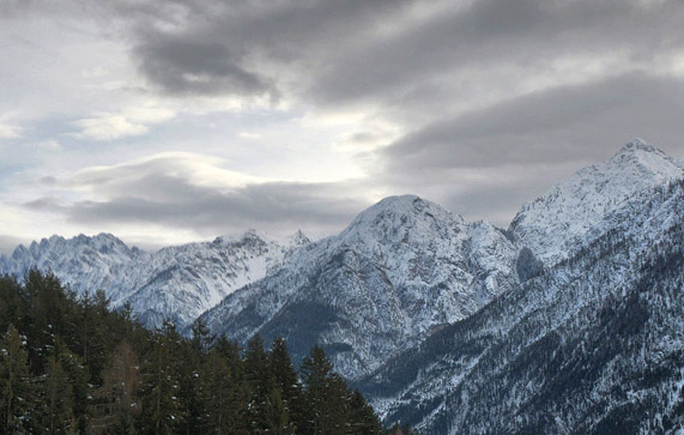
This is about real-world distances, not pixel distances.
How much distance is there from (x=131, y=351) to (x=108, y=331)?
57.6ft

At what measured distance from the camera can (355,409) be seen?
2814 inches

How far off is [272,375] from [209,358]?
6.45 meters

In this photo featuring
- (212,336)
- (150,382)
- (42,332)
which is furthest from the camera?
(212,336)

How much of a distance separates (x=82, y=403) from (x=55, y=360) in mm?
2960

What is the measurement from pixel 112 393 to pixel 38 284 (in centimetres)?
3252

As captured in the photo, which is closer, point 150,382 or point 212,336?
point 150,382

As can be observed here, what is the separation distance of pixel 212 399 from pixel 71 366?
30.4ft

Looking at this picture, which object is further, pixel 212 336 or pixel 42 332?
pixel 212 336

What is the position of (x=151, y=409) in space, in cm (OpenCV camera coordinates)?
(-1078, 1084, 4147)

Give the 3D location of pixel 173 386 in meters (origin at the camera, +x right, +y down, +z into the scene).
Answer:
(-9.92, 9.92, 43.27)

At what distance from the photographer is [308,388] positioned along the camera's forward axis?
188 ft

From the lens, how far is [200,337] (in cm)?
7104

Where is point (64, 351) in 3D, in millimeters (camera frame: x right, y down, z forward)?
(-17509, 8449, 46085)

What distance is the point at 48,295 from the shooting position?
6348cm

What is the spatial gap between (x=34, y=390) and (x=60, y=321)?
1984cm

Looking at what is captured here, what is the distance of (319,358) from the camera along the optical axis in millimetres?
60613

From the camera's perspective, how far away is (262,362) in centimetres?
6320

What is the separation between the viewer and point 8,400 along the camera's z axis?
39177 millimetres

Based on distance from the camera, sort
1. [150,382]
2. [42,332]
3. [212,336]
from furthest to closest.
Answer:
[212,336], [42,332], [150,382]

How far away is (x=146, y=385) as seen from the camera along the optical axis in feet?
141

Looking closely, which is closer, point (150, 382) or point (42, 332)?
point (150, 382)

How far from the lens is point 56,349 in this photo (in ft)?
168
